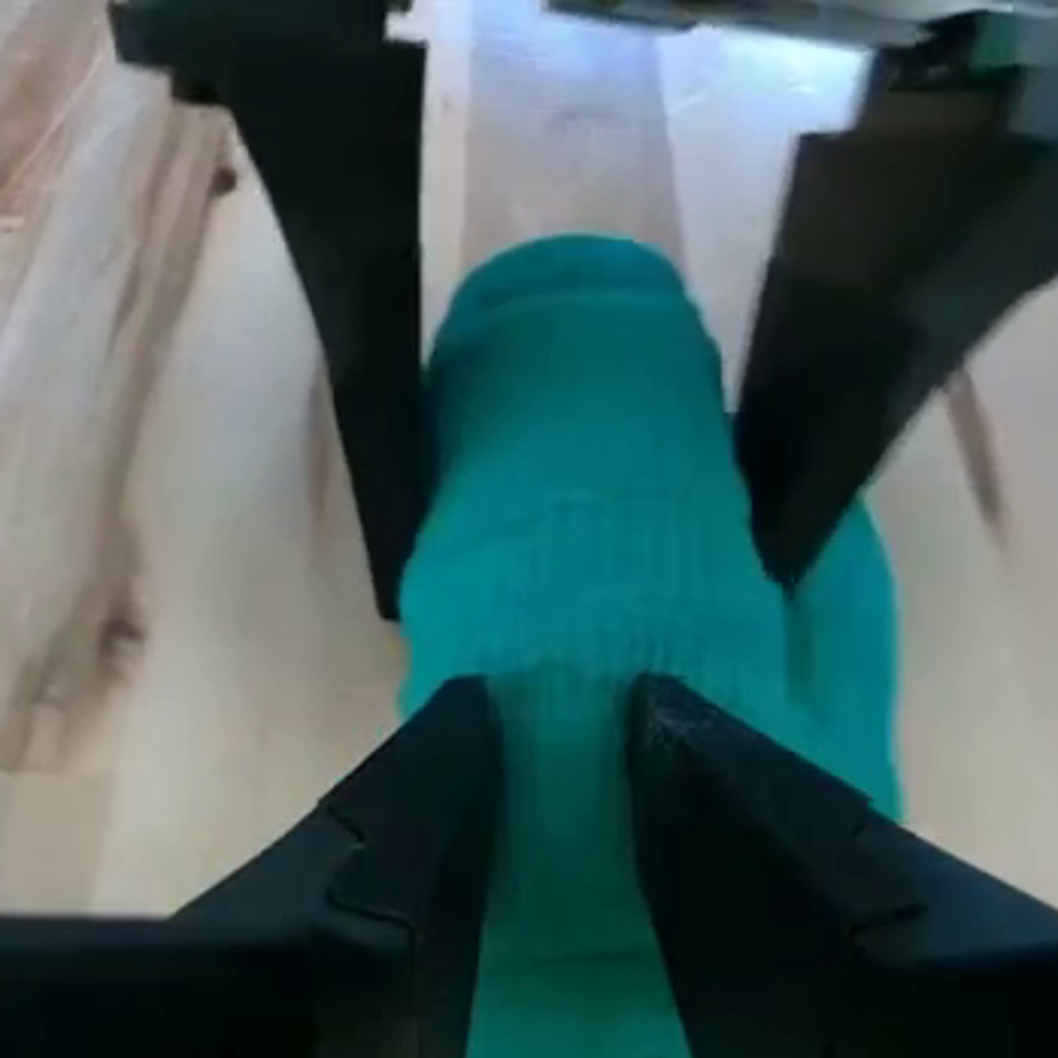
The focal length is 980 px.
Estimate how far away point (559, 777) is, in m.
0.097
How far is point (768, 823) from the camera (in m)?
0.070
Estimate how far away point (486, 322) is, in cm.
13.1
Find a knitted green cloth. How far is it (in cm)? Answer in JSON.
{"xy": [583, 580], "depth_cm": 10.6}
